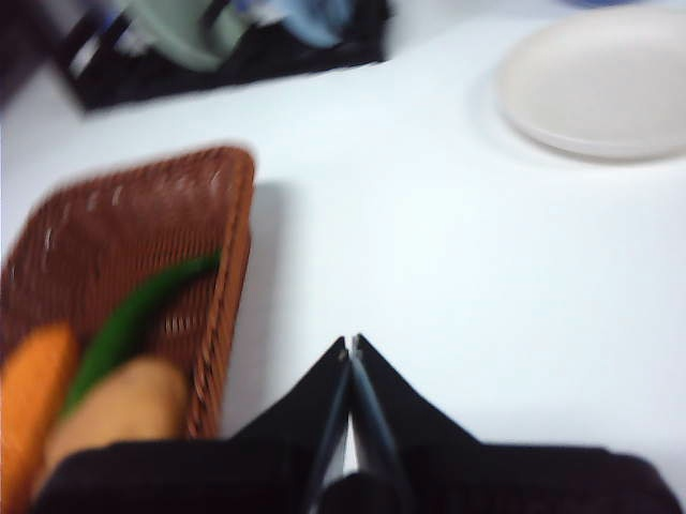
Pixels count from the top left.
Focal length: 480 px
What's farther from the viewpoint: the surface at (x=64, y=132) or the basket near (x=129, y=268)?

surface at (x=64, y=132)

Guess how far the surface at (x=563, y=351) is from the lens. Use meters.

0.279

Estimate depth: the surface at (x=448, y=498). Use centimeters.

5.3

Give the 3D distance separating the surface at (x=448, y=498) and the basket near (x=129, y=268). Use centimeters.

40.6

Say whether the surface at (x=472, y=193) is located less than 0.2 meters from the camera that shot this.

No

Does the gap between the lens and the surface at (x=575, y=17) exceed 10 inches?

Yes

